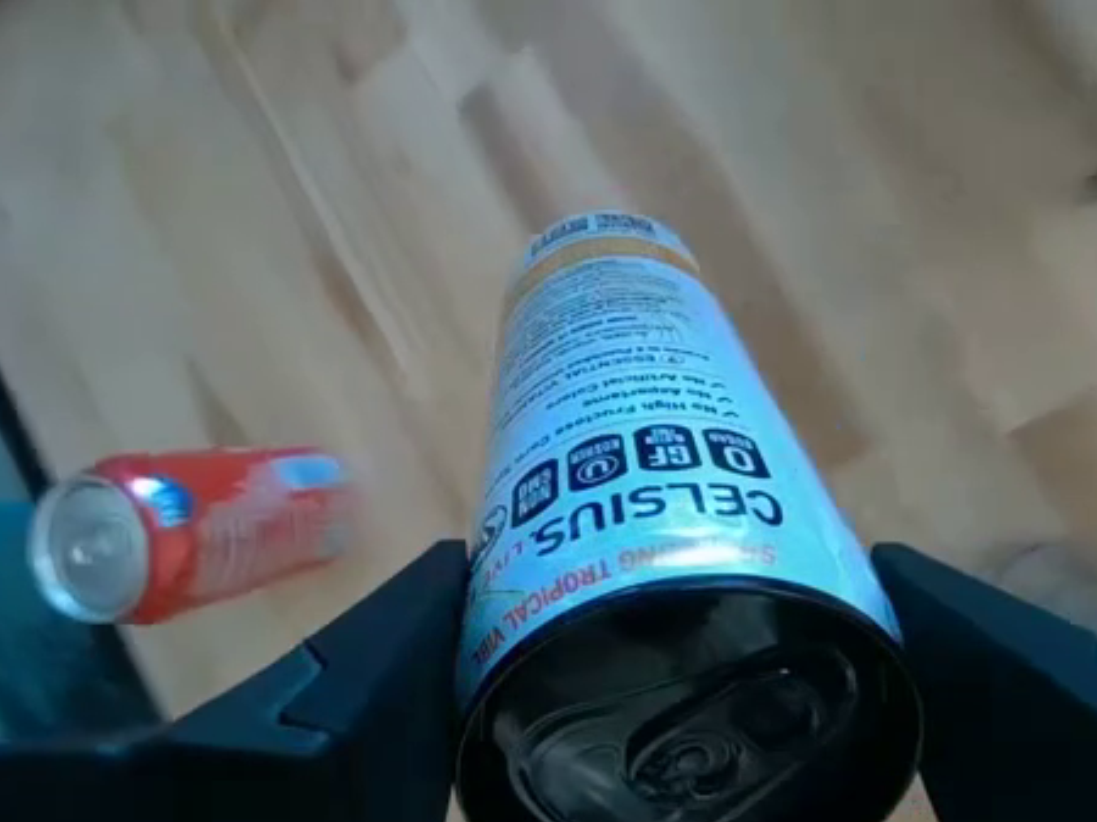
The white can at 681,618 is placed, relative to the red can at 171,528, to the right in this shot.
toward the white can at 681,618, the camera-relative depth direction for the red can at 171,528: closer
